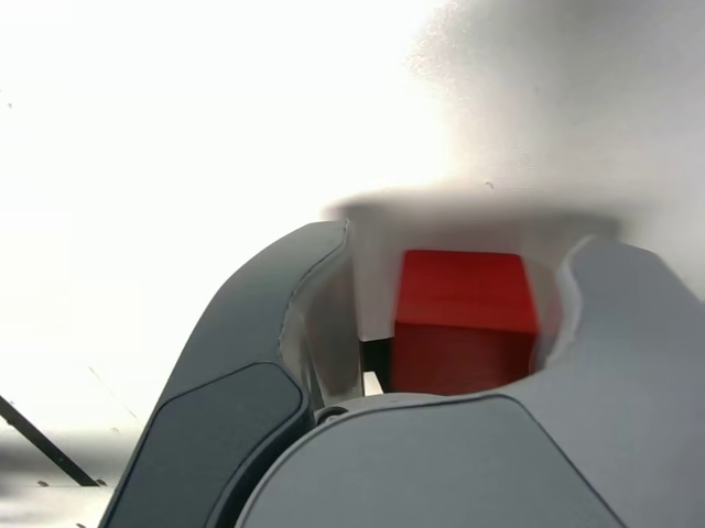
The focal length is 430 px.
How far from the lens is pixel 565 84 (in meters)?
0.116

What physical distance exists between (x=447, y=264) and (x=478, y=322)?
31 mm

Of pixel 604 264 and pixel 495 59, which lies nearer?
pixel 604 264

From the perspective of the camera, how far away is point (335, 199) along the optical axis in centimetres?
14.9

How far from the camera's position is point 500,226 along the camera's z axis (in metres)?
0.142

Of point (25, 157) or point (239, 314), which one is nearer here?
point (239, 314)

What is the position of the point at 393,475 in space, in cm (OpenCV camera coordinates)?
(0.6, 2.6, 5.3)

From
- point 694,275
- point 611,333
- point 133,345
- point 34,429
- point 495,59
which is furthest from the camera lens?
point 34,429

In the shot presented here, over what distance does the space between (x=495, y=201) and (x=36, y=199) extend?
18.0cm

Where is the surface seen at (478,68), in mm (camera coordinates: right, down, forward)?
(36, -54, 118)

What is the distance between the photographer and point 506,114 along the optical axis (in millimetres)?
123

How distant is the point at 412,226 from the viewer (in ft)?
0.488

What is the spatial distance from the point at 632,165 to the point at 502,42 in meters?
0.052

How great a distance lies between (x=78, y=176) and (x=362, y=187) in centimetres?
11.2

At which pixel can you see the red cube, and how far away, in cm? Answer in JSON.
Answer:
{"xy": [465, 319], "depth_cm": 11.5}

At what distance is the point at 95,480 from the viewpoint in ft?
1.041

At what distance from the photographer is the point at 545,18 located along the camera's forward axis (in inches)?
4.27

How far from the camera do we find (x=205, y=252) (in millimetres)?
174
